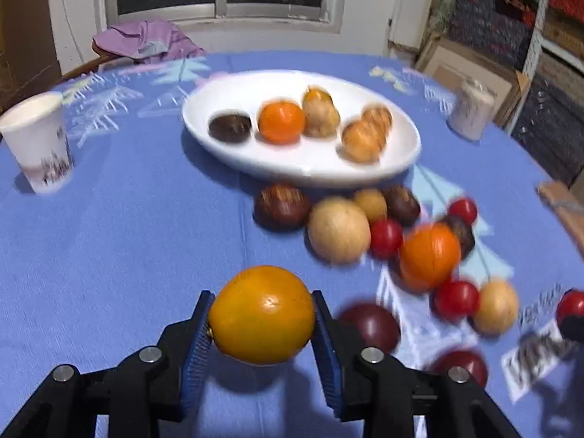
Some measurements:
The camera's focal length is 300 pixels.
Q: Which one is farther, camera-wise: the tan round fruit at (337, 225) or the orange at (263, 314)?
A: the tan round fruit
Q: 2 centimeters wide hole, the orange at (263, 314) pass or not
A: no
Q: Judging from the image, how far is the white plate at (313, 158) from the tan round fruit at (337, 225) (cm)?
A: 10.9 centimeters
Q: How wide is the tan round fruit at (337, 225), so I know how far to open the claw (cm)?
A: 4.3 centimeters
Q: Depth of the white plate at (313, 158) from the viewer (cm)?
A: 27.4 centimeters
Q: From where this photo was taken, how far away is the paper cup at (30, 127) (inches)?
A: 7.3 inches
